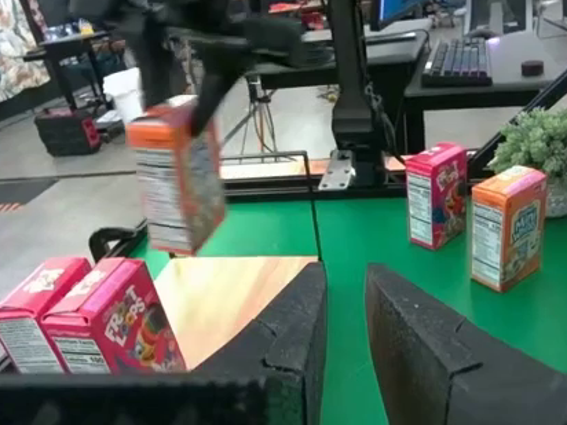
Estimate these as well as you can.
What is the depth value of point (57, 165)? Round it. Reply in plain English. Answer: The distance between the camera and point (57, 165) comes out to 407 cm.
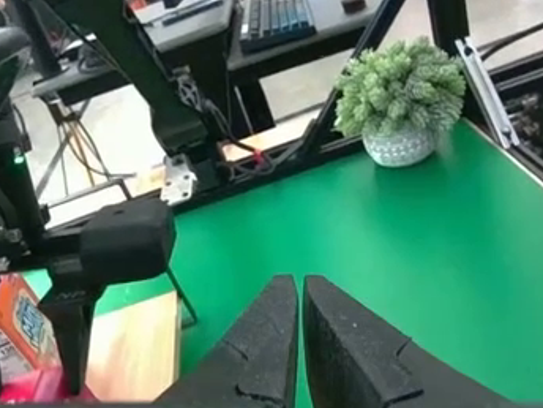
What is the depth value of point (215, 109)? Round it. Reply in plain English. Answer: The distance between the camera and point (215, 109) comes out to 69 cm.
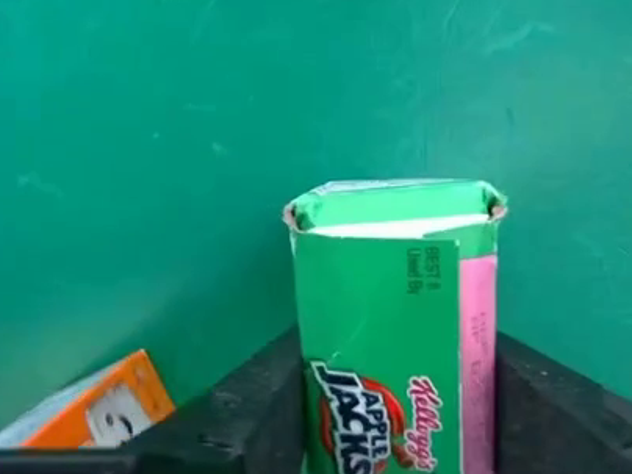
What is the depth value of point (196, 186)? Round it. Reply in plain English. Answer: The distance between the camera and point (196, 186) comes out to 21 cm.
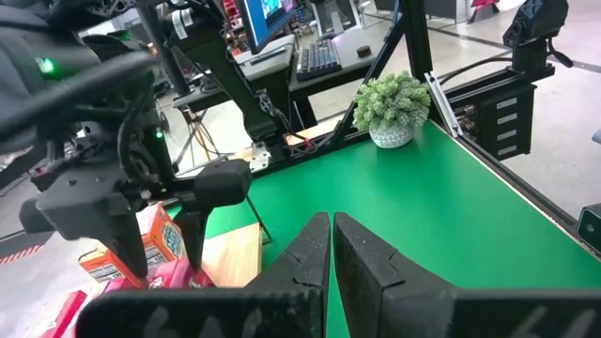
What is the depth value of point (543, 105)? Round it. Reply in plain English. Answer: The distance between the camera and point (543, 105) comes out to 201 cm.
